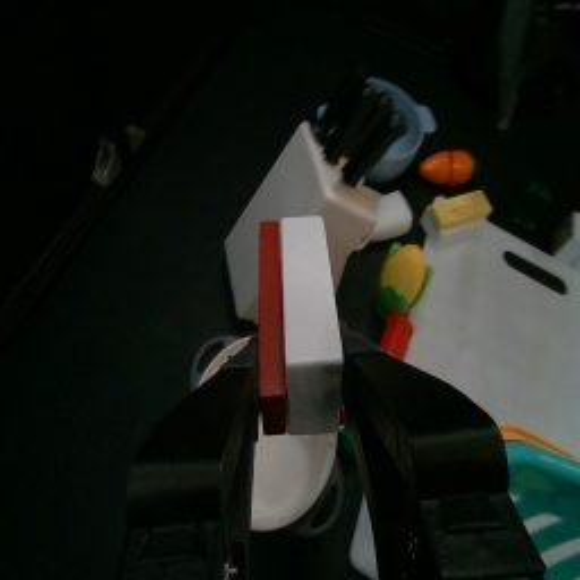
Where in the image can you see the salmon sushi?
[297,336]

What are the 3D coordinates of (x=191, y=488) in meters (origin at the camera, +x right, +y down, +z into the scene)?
(-0.020, 0.029, 0.070)

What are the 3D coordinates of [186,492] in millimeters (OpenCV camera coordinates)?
(-21, 30, 69)

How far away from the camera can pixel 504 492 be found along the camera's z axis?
2.85 inches

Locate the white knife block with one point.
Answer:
(311, 200)

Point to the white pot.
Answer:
(288, 483)

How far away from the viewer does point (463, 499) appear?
0.07m

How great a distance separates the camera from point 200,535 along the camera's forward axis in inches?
2.73

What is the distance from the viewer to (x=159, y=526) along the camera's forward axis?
6.9 centimetres

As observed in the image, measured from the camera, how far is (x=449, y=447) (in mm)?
73

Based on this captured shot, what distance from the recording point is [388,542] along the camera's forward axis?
99 millimetres

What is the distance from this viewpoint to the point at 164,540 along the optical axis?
0.225 feet

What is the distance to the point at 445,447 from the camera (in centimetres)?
7.3
